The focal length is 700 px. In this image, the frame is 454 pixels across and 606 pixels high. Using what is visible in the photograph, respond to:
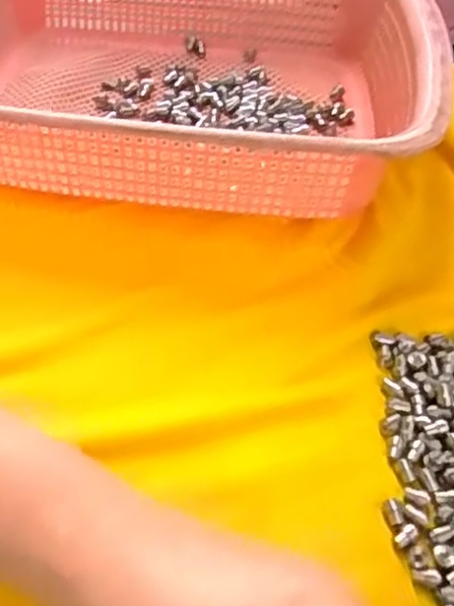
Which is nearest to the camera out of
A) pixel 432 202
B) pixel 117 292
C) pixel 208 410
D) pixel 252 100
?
pixel 208 410

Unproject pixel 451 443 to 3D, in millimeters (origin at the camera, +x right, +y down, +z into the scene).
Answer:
(94, 59, 317)

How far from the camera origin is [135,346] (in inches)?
13.04

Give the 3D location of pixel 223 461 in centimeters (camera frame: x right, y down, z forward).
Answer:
(-0.3, 6.8, 30.7)

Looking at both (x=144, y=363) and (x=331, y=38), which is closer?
(x=144, y=363)

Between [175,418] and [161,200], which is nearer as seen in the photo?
[175,418]

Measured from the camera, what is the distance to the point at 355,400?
33.3cm

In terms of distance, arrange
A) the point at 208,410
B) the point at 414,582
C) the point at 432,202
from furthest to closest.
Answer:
the point at 432,202 > the point at 208,410 > the point at 414,582

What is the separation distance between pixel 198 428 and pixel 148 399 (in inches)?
1.02

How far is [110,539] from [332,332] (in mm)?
177

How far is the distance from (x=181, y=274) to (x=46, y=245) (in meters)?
0.074

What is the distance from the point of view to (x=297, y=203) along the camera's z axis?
373mm

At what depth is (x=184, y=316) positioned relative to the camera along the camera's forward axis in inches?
13.52

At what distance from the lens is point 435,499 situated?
30.5 cm

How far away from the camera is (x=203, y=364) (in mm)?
327

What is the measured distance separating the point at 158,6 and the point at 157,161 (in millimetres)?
193

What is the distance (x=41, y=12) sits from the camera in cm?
48.2

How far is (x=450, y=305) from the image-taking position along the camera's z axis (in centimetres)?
37.0

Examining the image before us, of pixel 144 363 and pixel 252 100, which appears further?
pixel 252 100

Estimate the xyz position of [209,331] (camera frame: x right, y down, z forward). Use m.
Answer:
(-0.009, 0.013, 0.339)

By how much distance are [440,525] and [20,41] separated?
1.310 feet

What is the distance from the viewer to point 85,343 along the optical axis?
33.3 cm

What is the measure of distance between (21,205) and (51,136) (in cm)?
6.1
